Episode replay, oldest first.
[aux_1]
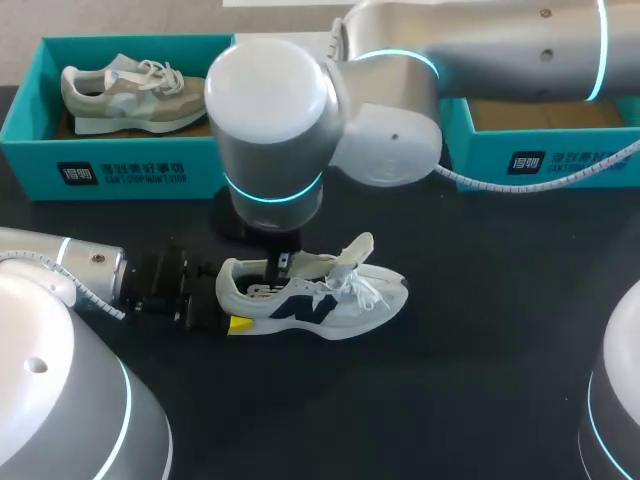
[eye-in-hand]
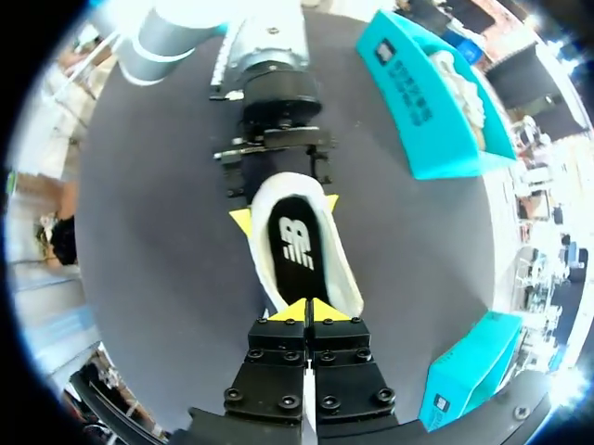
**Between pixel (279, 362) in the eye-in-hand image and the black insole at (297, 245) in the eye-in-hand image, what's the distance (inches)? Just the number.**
6.0

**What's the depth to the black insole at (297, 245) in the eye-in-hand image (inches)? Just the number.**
8.3

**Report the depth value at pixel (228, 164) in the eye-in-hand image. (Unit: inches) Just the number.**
7.1

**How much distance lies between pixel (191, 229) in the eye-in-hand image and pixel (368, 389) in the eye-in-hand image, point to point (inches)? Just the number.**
9.8

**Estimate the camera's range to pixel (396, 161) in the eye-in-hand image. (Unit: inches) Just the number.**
11.8

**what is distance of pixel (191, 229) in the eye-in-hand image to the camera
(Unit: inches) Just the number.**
8.6

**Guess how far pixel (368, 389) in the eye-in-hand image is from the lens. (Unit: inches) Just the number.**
1.9

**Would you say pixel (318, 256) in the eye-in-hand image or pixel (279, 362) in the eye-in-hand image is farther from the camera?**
pixel (318, 256) in the eye-in-hand image

